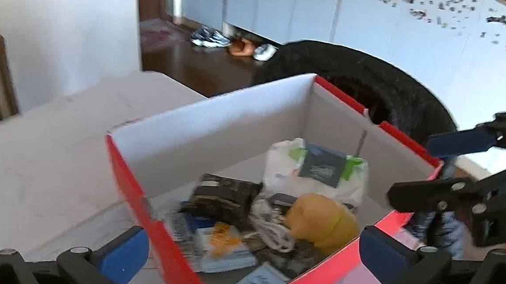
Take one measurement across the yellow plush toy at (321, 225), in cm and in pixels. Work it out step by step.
Actual size ≈ 4.3 cm
Opposite edges: (311, 244), (334, 201)
Apparent size = √((334 - 311)² + (244 - 201)²) = 49 px
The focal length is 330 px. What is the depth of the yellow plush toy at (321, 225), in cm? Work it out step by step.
Distance from the camera = focal length · actual size / apparent size = 330 · 4.3 / 49 = 29.0 cm
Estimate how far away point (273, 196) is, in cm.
32.3
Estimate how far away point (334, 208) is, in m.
0.282
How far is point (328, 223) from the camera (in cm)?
27.4
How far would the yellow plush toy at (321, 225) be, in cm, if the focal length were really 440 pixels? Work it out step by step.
Distance from the camera = focal length · actual size / apparent size = 440 · 4.3 / 49 = 38.6 cm
